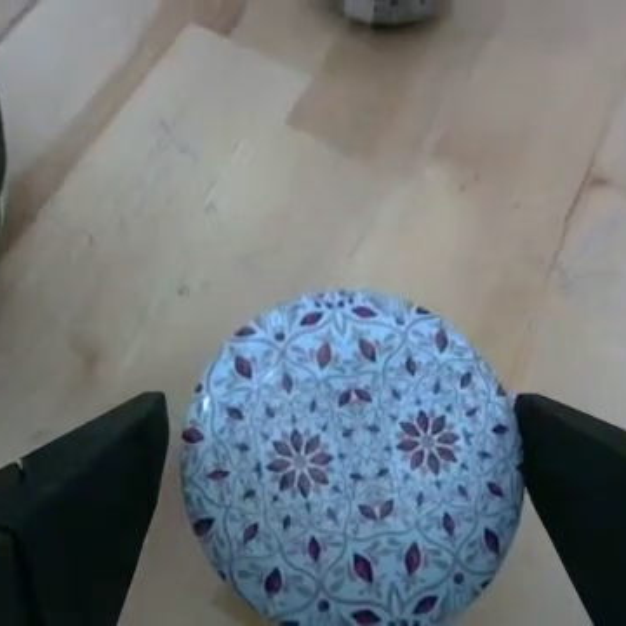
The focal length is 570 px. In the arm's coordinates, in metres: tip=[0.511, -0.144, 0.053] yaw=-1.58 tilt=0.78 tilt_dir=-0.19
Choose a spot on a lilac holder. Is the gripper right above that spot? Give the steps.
Lilac holder: at (352, 456)
Where the gripper would land: (343, 415)
Error right in the picture ≈ 0.000 m
Error up in the picture ≈ -0.009 m
Picture right, in the arm's axes = (cos(yaw), sin(yaw)) = (cos(-1.58), sin(-1.58)) = (-0.009, -1.000)
Picture up, in the arm's axes = (-sin(yaw), cos(yaw)) = (1.000, -0.009)
Move = error right · picture right + error up · picture up = 0.000 · (-0.009, -1.000) + (-0.009) · (1.000, -0.009) = (-0.009, 0.000) m
Goal = tip + move = (0.511, -0.144) + (-0.009, 0.000) = (0.502, -0.144) m
Distance to move = √((-0.009)² + 0.000²) = 0.009 m
Lined up (within 0.02 m)? 0.009 < 0.02, so yes
